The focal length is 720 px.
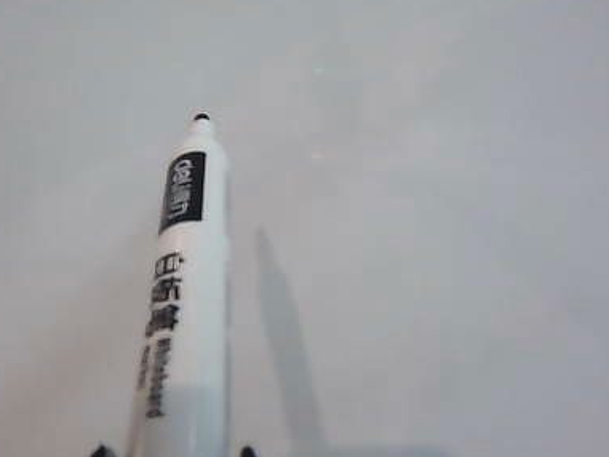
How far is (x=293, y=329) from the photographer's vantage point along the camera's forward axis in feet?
1.166

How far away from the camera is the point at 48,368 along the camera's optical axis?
0.435 meters

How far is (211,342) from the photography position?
0.120m

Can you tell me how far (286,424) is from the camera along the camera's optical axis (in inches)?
13.86

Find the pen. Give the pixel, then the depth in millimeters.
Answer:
[179,312], 123 millimeters

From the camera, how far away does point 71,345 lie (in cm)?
42.8

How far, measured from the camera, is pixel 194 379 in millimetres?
111

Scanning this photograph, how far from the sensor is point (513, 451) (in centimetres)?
32.2

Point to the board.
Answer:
[491,120]

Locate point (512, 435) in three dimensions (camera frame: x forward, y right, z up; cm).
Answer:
(32.3, 8.7, -8.7)

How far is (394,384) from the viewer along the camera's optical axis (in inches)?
13.32

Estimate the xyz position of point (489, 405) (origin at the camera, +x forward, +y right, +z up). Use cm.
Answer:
(32.7, 7.9, -7.5)
